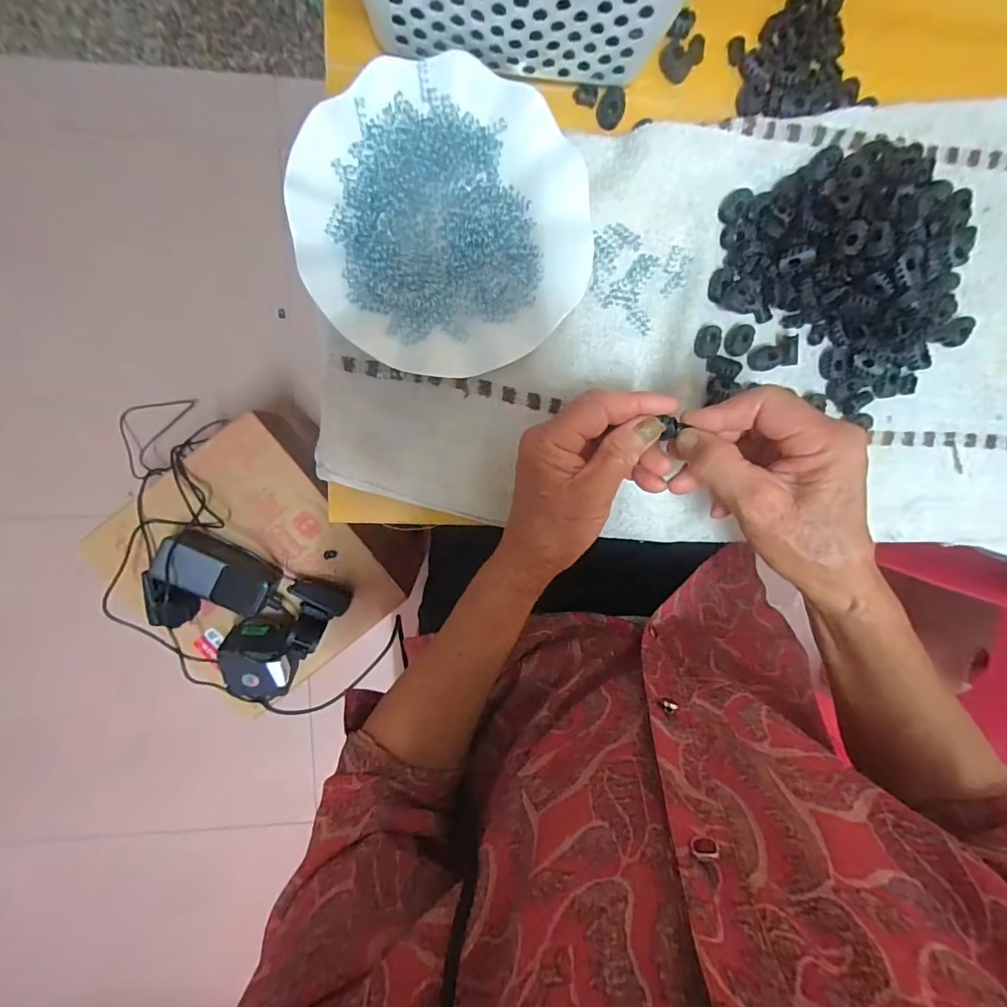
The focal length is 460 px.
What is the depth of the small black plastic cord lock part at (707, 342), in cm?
33.1
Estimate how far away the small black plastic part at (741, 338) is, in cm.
33.4
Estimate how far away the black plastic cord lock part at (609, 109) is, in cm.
31.2
